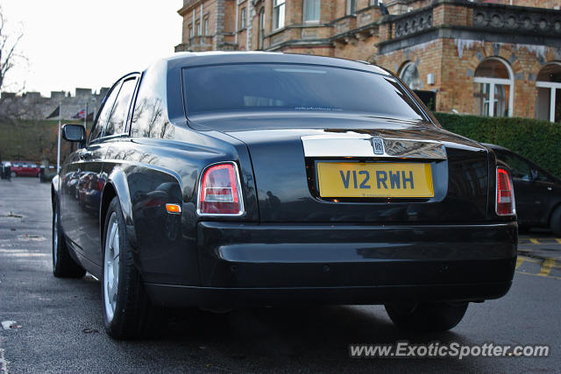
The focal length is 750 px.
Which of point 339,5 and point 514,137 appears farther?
point 339,5

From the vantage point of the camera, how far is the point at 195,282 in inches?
132

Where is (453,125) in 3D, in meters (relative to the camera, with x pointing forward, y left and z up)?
(18.61, -4.32, 1.53)

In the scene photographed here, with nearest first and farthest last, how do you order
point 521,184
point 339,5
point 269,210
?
point 269,210 → point 521,184 → point 339,5

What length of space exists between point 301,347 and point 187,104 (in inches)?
58.4

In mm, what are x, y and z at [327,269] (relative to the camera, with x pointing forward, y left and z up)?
(3291, -207, -364)

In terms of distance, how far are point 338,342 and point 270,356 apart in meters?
0.55

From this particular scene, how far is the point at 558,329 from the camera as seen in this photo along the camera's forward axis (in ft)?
15.8

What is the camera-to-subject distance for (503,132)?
18.2m

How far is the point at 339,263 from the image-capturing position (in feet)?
10.8

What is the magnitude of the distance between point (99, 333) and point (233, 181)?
5.06ft

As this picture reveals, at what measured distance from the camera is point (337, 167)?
11.2 feet

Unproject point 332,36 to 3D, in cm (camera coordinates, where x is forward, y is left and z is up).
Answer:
(3198, -224, 647)

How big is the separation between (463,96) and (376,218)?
19.3 metres

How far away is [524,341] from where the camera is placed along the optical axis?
4.41m

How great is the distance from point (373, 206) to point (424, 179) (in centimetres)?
31

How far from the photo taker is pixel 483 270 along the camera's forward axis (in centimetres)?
355

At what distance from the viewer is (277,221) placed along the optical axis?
131 inches

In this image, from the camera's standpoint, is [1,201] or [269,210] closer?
[269,210]

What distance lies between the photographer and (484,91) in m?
22.3

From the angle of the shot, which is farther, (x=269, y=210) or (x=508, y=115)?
(x=508, y=115)

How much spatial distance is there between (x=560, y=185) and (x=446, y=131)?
1025 centimetres

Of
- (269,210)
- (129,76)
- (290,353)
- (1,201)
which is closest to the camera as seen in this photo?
(269,210)
